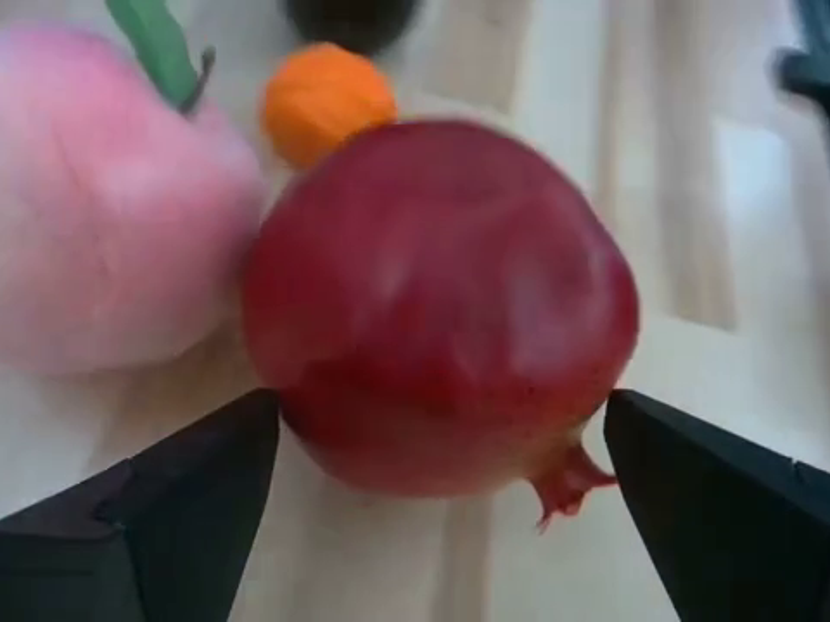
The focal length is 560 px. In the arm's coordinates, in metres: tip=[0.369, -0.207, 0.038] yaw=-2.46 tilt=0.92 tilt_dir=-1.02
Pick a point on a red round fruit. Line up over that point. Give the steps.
Red round fruit: at (440, 311)
Where the gripper would land: (453, 414)
Error right in the image ~ -0.008 m
Error up in the image ~ 0.004 m
Image right, in the arm's axes = (cos(yaw), sin(yaw)) = (cos(-2.46), sin(-2.46)) = (-0.777, -0.630)
Image up, in the arm's axes = (-sin(yaw), cos(yaw)) = (0.630, -0.777)
Move = error right * image right + error up * image up = -0.008 * (-0.777, -0.630) + 0.004 * (0.630, -0.777) = (0.009, 0.002) m
New position = tip + move = (0.369, -0.207) + (0.009, 0.002) = (0.378, -0.205) m
Distance to move = sqrt(0.009**2 + 0.002**2) = 0.009 m
Lined up already (within 0.02 m)? 0.009 < 0.02, so yes
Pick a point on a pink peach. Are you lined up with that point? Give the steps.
Pink peach: at (87, 225)
Where the gripper would land: (453, 414)
Error right in the image ~ -0.066 m
Error up in the image ~ 0.020 m
Image right, in the arm's axes = (cos(yaw), sin(yaw)) = (cos(-2.46), sin(-2.46)) = (-0.777, -0.630)
Image up, in the arm's axes = (-sin(yaw), cos(yaw)) = (0.630, -0.777)
Move = error right * image right + error up * image up = -0.066 * (-0.777, -0.630) + 0.020 * (0.630, -0.777) = (0.064, 0.026) m
New position = tip + move = (0.369, -0.207) + (0.064, 0.026) = (0.433, -0.181) m
Distance to move = sqrt(0.064**2 + 0.026**2) = 0.069 m
Lined up (within 0.02 m)? 0.069 >= 0.02, so no
